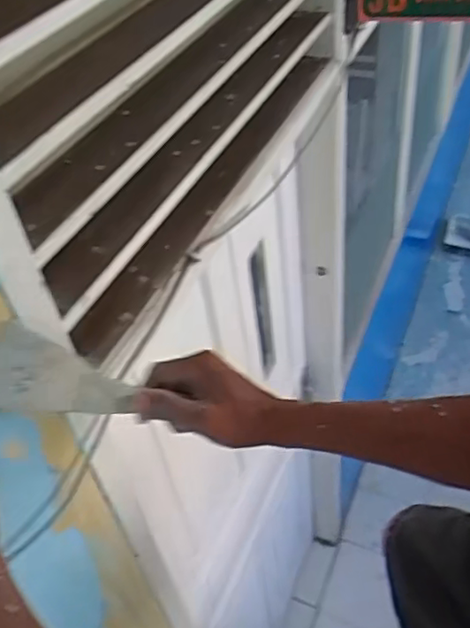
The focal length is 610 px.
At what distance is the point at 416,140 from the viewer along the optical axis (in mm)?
2723

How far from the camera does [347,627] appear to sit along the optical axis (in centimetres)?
258.0

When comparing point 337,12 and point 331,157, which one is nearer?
point 337,12

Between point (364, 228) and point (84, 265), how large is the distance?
2.133 metres

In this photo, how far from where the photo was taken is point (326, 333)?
189.0cm

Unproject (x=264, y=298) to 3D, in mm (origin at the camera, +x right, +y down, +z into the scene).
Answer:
(71, -39, 1464)

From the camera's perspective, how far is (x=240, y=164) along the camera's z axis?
2.961 feet

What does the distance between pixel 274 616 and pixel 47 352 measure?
244.1cm

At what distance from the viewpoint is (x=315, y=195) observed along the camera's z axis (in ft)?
4.529

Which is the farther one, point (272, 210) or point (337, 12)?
point (272, 210)

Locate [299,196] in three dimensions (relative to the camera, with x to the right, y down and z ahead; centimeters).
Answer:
(14.0, -25.7, 131.8)

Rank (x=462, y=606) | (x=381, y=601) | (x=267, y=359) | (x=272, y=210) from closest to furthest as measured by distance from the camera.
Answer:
(x=462, y=606), (x=272, y=210), (x=267, y=359), (x=381, y=601)

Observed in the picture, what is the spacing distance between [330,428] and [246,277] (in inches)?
32.27

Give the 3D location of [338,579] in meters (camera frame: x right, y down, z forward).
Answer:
(0.438, 1.109, 2.689)

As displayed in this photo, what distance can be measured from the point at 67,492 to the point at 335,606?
2.336 meters

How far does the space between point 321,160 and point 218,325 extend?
0.436 m

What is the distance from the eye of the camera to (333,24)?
1.097 m

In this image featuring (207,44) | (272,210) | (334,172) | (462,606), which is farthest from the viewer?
(334,172)

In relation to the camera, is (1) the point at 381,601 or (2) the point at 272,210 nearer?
(2) the point at 272,210

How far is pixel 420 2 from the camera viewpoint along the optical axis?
103.0 cm

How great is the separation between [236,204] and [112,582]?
20.26 inches

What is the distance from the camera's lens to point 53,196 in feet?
1.946

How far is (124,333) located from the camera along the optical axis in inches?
27.24
